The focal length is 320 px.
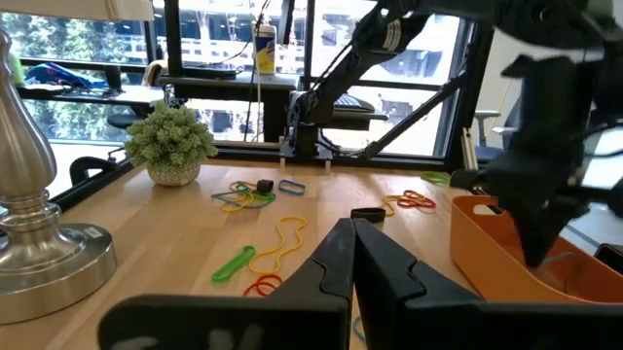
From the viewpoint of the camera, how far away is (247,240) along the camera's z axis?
43.1 cm

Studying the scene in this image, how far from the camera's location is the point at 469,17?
36.2cm

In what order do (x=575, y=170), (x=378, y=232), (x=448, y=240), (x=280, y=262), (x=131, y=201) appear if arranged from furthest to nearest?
(x=131, y=201) > (x=448, y=240) > (x=280, y=262) > (x=575, y=170) > (x=378, y=232)

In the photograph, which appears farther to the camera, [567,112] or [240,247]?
[240,247]

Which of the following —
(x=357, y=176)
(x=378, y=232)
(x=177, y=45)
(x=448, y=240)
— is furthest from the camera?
(x=177, y=45)

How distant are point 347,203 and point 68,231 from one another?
0.40 metres

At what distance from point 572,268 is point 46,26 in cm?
275.3

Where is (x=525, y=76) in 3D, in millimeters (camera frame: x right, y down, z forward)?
(210, -102, 311)

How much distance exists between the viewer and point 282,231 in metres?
0.46

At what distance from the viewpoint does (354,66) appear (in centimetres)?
55.6

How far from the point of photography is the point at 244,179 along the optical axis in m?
0.64

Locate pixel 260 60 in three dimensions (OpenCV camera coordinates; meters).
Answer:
(-0.181, -0.397, 1.058)

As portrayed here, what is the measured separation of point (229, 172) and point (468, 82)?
548 mm

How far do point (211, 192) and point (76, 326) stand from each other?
308 millimetres

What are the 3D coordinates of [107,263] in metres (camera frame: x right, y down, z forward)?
(-0.223, 0.092, 0.337)

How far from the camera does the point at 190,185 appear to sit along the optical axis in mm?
592

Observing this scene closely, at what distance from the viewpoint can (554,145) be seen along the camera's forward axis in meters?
0.29

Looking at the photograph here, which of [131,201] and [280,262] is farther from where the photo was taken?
[131,201]

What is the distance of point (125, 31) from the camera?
202.9 cm

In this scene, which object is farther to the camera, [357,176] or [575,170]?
[357,176]

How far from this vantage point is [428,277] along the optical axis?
2.58 inches

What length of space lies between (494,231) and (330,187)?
0.30m

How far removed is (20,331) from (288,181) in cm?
44.1
